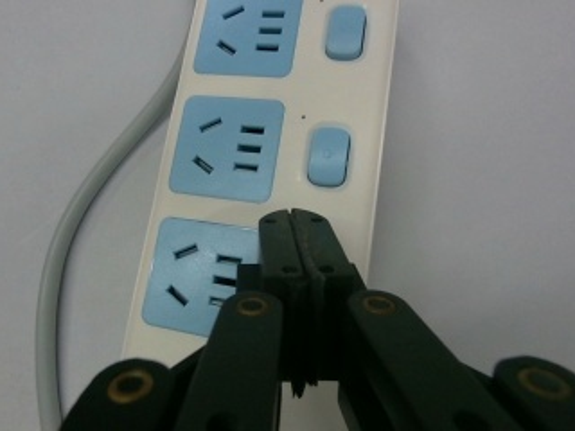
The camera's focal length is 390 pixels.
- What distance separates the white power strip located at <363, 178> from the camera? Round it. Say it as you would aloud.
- twelve centimetres
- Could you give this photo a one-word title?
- Switches
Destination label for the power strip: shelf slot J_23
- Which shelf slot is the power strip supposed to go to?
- The power strip should go to shelf slot J_23.
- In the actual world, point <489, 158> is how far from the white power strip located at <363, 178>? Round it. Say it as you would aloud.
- six centimetres
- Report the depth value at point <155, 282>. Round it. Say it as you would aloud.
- twelve centimetres
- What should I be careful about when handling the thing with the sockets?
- Keep it dry
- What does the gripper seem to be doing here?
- Reaching toward a switch or socket
